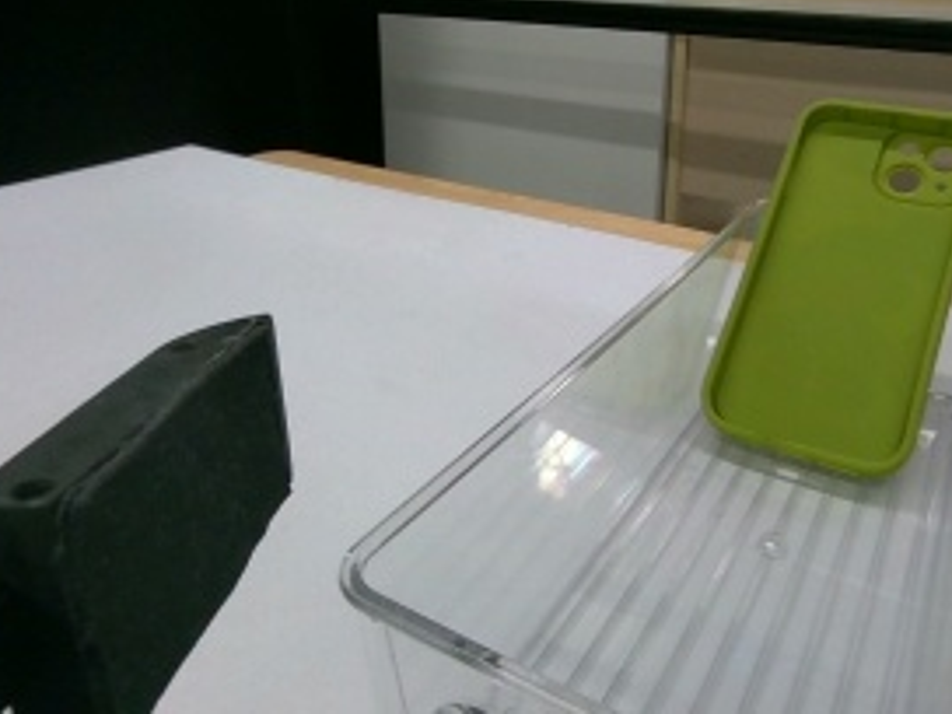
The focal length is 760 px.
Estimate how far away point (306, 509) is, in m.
0.248
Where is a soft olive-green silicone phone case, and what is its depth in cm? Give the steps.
Position in the image: (827, 348)
Opposite edges: (752, 255), (945, 305)
Size in pixels = sqrt((945 - 752)^2 + (305 - 255)^2) = 199 px
Actual size ≈ 7.3 cm
Distance = focal length * actual size / size in pixels = 760 * 7.3 / 199 = 27.9 cm
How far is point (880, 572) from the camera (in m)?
0.227
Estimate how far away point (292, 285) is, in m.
0.413
